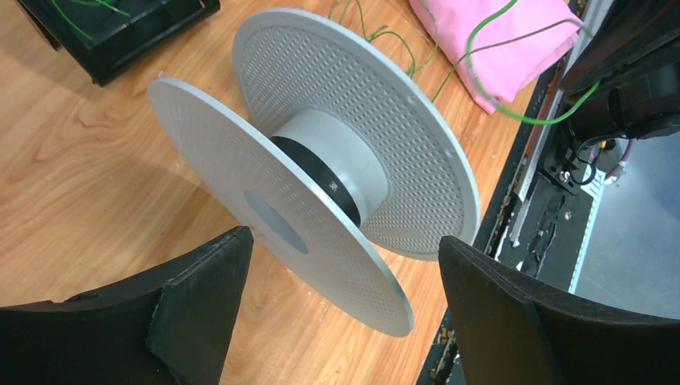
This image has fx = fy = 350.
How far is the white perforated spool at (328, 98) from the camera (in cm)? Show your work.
Actual span: about 17.2 cm
Opposite edges: (248, 19), (472, 240)
Apparent span = sqrt((472 - 248)^2 + (240 - 19)^2) = 315 px
Depth = focal length * actual span / apparent span = 350 * 17.2 / 315 = 19.1 cm
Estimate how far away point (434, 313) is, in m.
0.357
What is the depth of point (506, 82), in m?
0.420
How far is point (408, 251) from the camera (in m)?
0.254
